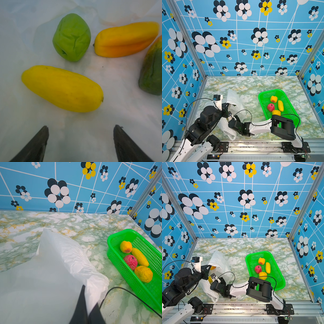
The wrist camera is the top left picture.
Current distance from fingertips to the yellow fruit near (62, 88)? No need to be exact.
53 mm

